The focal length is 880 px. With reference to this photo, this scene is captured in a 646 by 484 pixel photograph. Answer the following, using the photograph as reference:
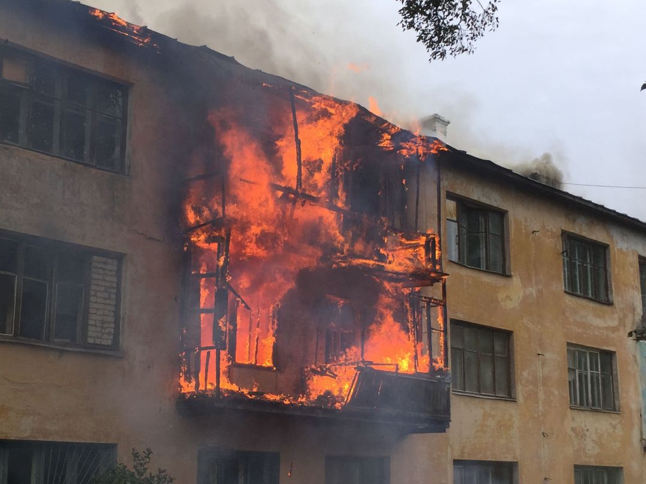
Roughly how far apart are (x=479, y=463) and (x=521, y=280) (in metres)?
4.66

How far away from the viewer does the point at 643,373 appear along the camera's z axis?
24.9 m

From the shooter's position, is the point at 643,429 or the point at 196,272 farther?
the point at 643,429

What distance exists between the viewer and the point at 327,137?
1723 cm

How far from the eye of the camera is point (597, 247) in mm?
24627

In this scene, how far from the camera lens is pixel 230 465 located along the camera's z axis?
1501 centimetres

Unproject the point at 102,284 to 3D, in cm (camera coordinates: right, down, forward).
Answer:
(-351, 68, 1374)

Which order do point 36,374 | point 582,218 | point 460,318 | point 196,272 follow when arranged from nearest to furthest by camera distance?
point 36,374 < point 196,272 < point 460,318 < point 582,218

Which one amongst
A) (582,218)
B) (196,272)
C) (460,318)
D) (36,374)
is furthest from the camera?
(582,218)

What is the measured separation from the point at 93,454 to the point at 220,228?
4.10 meters

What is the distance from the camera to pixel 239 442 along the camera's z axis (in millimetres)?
14912

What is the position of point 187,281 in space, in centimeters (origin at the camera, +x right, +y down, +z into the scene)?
(-231, 67, 1473)

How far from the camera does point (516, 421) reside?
20506 millimetres

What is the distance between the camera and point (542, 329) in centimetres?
2185

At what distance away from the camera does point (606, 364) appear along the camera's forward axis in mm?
23936

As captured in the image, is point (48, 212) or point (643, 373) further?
point (643, 373)

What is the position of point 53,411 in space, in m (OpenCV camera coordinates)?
(-3.99, 2.50, 12.62)

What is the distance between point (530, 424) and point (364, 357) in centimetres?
564

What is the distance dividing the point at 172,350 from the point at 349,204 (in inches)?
208

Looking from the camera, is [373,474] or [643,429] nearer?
[373,474]

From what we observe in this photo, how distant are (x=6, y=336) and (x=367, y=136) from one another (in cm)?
842

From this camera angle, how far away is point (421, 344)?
18.0 meters

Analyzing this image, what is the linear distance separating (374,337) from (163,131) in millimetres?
5995
